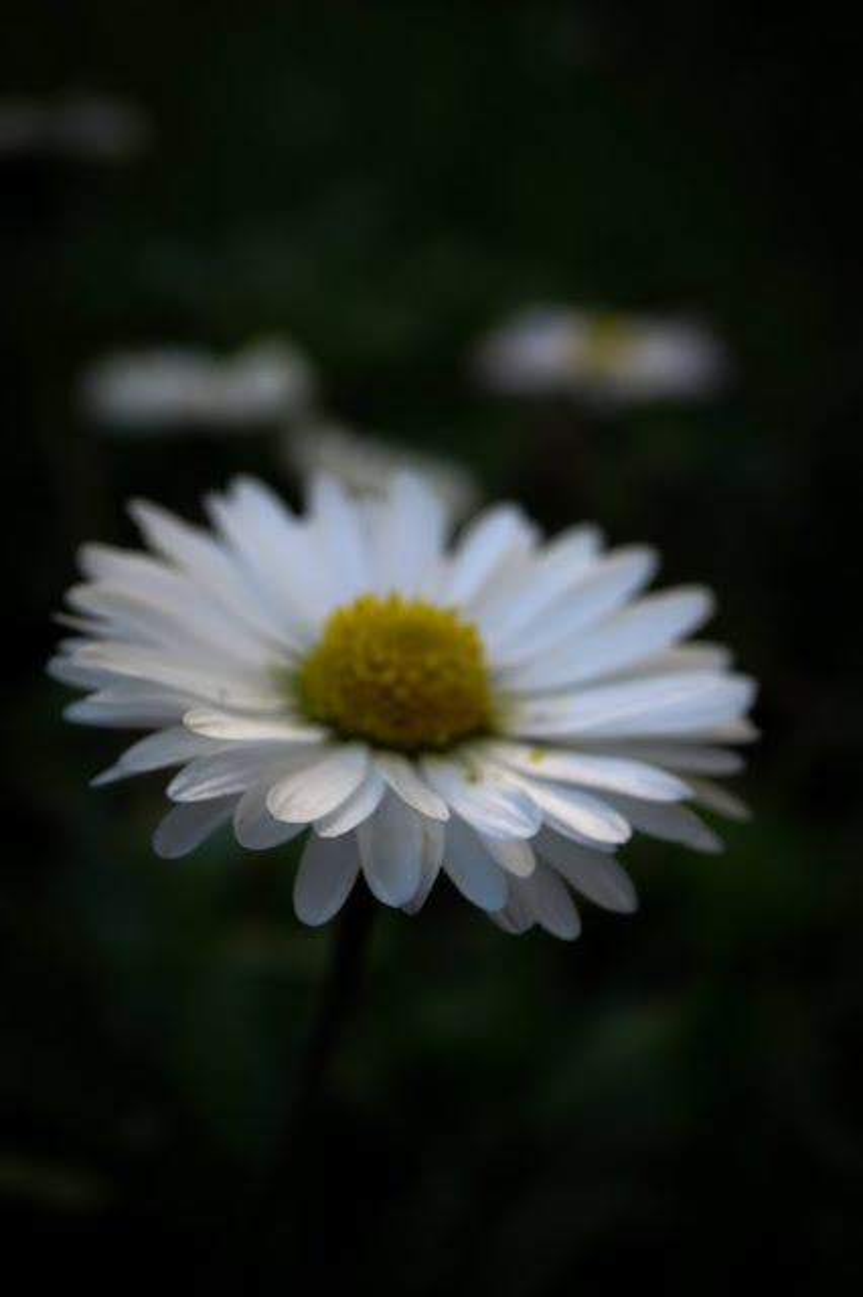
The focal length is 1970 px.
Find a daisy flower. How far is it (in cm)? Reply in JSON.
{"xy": [410, 694], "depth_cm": 7.2}
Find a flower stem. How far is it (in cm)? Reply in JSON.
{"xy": [312, 1069], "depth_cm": 6.9}
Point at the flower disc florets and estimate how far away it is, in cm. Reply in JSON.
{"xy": [398, 675], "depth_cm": 7.1}
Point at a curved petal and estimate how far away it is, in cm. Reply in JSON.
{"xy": [391, 852], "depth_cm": 6.4}
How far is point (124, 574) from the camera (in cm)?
7.1
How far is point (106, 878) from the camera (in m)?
0.095
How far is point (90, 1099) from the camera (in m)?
0.084
